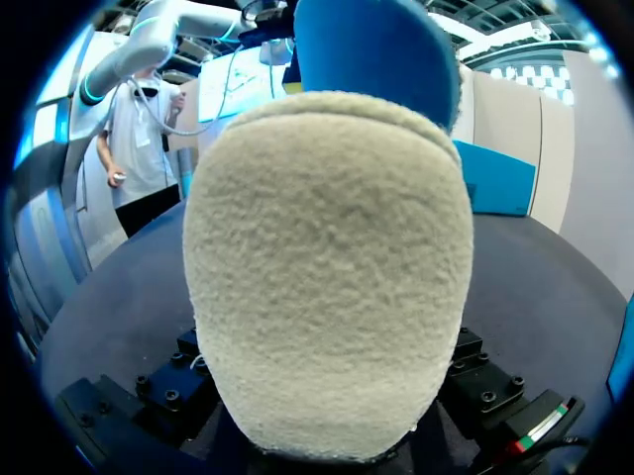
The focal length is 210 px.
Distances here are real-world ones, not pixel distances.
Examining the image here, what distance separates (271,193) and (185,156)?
8.318 ft

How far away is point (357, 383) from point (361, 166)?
48 millimetres

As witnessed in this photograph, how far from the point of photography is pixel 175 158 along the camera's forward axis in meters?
1.718

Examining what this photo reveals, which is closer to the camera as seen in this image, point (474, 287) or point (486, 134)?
point (474, 287)

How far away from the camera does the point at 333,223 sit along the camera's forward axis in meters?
0.037

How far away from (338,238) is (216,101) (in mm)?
2135

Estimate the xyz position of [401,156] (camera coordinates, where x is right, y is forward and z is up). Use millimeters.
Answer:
(13, 36, 16)

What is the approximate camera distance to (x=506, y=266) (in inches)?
7.56

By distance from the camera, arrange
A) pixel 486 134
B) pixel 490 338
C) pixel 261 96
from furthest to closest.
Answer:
pixel 486 134
pixel 261 96
pixel 490 338

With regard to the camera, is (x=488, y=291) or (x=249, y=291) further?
(x=488, y=291)

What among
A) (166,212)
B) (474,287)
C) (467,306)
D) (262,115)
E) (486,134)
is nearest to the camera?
(262,115)

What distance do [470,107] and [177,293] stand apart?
2.415 meters

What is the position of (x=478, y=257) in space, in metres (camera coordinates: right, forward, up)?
(0.185, 0.214, -0.018)

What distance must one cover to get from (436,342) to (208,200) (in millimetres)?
64

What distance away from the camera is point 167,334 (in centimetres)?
11.5

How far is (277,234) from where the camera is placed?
0.124 ft

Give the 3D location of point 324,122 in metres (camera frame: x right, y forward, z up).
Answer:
(-0.001, 0.035, 0.023)

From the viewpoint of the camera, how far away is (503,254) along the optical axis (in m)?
0.217

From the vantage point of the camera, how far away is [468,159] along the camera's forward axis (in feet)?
1.005

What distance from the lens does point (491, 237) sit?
0.263 meters

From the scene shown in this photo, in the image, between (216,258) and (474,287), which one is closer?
(216,258)

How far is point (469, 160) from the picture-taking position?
307 mm
